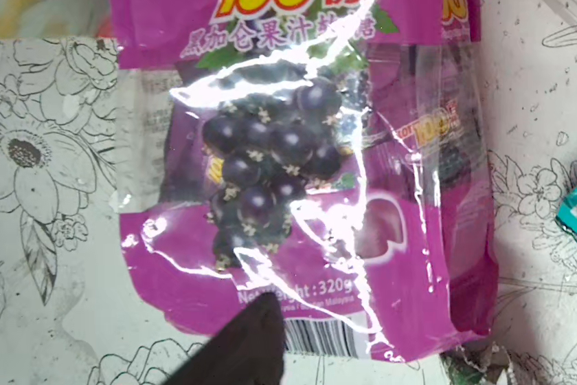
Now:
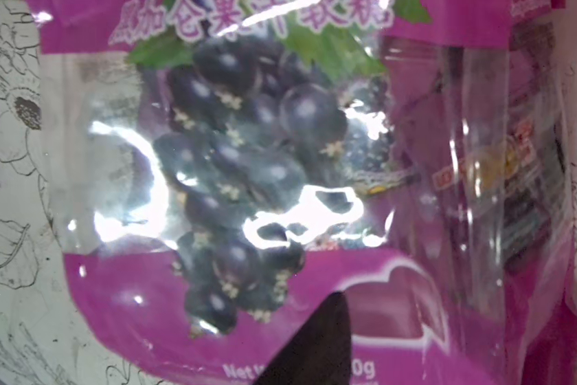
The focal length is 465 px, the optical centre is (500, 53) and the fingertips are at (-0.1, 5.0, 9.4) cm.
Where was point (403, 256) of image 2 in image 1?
[377, 191]
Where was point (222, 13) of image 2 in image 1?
[268, 32]
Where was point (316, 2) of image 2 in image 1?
[330, 24]
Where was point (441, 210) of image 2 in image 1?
[403, 157]
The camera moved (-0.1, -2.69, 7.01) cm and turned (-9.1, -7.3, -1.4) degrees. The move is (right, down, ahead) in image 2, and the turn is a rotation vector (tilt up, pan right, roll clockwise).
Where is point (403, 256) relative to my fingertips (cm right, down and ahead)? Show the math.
Same point in image 1: (377, 191)
Lens distortion: small
With the camera's turn undone = (377, 191) rotated by (9.1, 7.3, 1.4) degrees = (439, 109)
Disparity in y = 109 - 256 = -147 px
Pixels from centre = 109 - 53 = 56 px
Depth = (focal length * move down - pixels from centre * move ahead) / disparity = (465 * (-2.69) - 56 * 7.01) / (-147) = (-1250.85 - 392.56) / (-147) = -1643.41 / (-147) = 11.2 cm
Right of the camera: about -2.3 cm
Down from the camera: about 4.6 cm
Offset = (right, down, depth) - fingertips = (-2.3, 4.6, 11.2) - (-0.1, 5.0, 9.4) = (-2.2, -0.4, 1.8) cm
Between the fingers? no
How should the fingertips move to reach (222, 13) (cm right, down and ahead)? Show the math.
Same point in image 1: (268, 32)
Lens distortion: small
With the camera's turn undone = (268, 32) rotated by (9.1, 7.3, 1.4) degrees = (336, -45)
Disparity in x = 336 - 222 = 114 px
Pixels from centre = 336 - 500 = -164 px
Depth = (focal length * move right - pixels from centre * move ahead) / disparity = (465 * (-0.1) - (-164) * 7.01) / 114 = (-46.5 - (-1149.64)) / 114 = 1103.14 / 114 = 9.7 cm
Right of the camera = (x - centre x) * depth / focal length = (222 - 500) * 9.7 / 465 = -5.8 cm
Down from the camera = (y - centre y) * depth / focal length = (13 - 53) * 9.7 / 465 = -0.8 cm
Offset = (right, down, depth) - fingertips = (-5.8, -0.8, 9.7) - (-0.1, 5.0, 9.4) = (-5.7, -5.8, 0.3) cm
Between the fingers? no
